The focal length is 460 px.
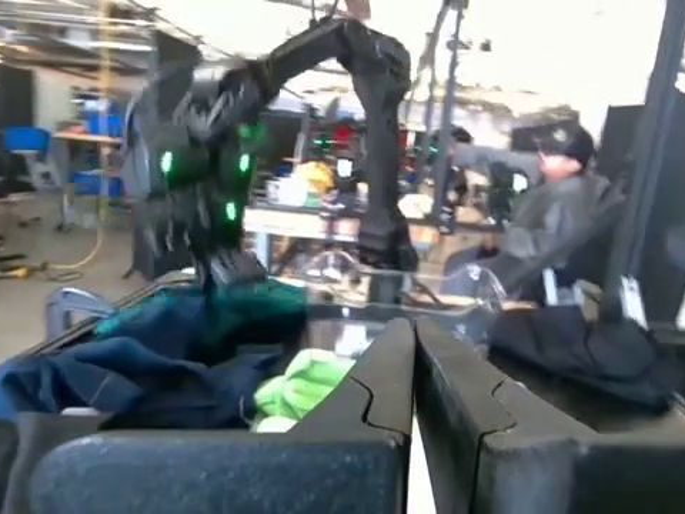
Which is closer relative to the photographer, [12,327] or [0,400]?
[0,400]

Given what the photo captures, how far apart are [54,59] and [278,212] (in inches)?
147.49

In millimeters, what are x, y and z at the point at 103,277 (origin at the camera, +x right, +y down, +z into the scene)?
(-1773, 155, 3560)

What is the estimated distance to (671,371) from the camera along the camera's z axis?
0.56m

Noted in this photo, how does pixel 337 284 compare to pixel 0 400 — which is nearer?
pixel 0 400

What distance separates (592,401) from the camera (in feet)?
1.74

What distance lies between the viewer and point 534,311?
0.66 m

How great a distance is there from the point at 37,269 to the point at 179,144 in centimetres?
386.6

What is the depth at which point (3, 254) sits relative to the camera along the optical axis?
3.83 meters

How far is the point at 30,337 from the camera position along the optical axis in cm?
263.0

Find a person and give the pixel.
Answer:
(564,200)

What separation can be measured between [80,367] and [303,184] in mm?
1830

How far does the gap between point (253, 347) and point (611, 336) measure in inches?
18.20

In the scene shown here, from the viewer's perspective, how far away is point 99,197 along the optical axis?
4.69m

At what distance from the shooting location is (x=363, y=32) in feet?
1.93

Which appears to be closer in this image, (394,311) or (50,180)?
(394,311)

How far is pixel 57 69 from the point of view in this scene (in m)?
4.46

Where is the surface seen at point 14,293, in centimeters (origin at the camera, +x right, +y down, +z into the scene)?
(-222.9, 25.0, 329.0)
